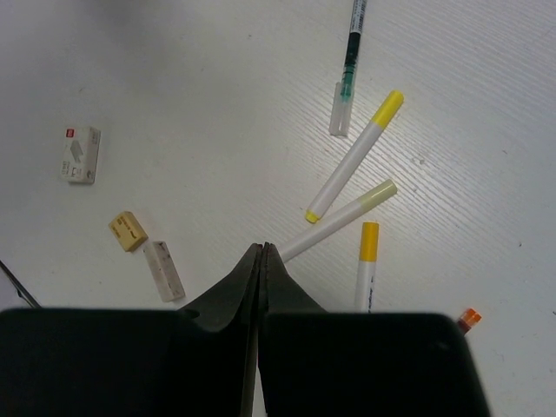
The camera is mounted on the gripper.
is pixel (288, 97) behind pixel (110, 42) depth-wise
No.
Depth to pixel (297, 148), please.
~28.9 cm.
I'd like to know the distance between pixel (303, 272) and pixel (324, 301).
~2.9 cm.
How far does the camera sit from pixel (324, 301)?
~27.6 cm.
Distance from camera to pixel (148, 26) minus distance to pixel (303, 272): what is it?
~5.6 cm.
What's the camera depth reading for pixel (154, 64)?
~33.2 cm.
